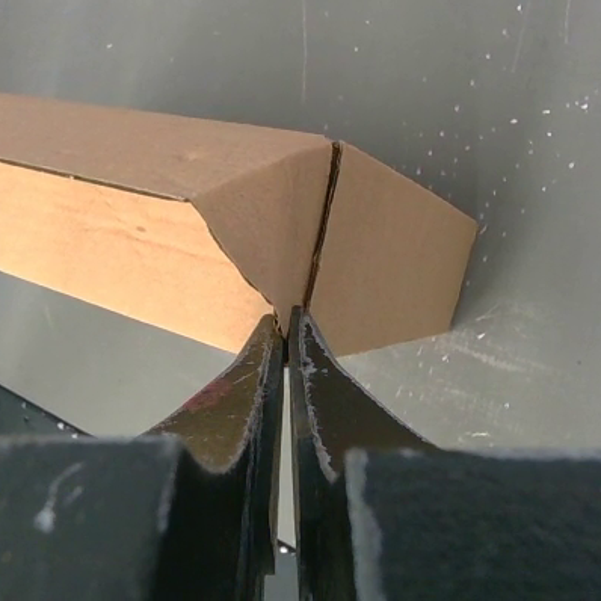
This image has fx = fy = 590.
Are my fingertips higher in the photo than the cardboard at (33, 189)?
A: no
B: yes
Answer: A
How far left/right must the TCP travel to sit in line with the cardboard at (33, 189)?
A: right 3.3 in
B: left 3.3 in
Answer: B
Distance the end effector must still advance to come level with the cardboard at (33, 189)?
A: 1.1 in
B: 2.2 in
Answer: B
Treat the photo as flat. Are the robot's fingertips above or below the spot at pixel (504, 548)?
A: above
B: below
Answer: A
